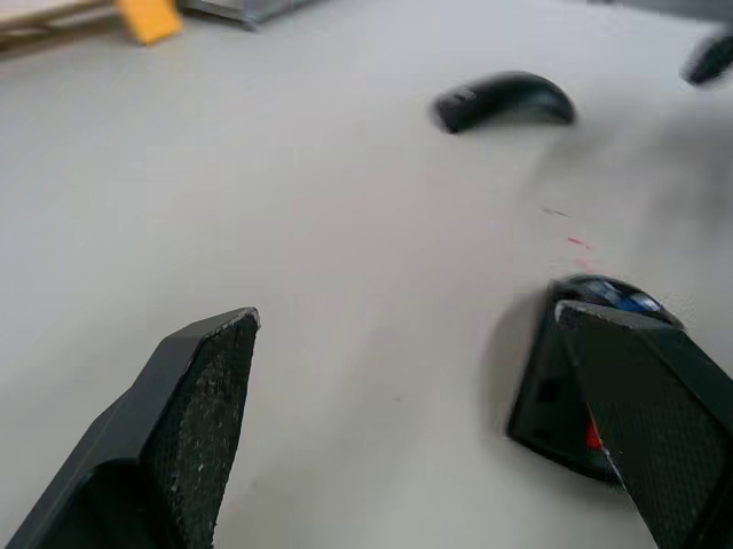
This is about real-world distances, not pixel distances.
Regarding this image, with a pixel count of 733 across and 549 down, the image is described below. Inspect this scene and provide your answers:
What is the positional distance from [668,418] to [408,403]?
0.424 ft

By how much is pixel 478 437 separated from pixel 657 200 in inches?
8.33

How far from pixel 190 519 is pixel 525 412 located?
0.13 meters

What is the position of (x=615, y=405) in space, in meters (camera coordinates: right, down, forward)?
(0.045, 0.023, 0.082)

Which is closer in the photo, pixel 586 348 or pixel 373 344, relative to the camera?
pixel 586 348

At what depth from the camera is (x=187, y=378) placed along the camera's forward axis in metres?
0.07

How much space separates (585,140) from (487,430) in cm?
26.0

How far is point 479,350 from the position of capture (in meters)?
0.21

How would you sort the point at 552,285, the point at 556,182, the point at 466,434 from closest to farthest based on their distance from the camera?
the point at 466,434 → the point at 552,285 → the point at 556,182

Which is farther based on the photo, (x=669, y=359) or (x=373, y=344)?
(x=373, y=344)

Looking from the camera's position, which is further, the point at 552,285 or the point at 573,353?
the point at 552,285

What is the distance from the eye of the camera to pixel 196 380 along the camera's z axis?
2.69 inches

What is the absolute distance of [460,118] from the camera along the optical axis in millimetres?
352

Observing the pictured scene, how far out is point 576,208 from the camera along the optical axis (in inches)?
11.18

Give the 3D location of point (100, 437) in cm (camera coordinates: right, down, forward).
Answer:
(-3.5, 2.0, 5.7)

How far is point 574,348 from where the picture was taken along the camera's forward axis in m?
0.10

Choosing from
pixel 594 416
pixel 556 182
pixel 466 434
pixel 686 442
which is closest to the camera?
pixel 686 442

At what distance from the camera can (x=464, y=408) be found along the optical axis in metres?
0.19

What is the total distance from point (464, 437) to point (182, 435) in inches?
5.51

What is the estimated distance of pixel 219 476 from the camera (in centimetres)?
7.6

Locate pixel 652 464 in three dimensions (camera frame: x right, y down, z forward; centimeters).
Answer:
(4.5, 3.0, 7.2)

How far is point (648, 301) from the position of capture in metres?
0.20

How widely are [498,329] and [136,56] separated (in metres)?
0.50
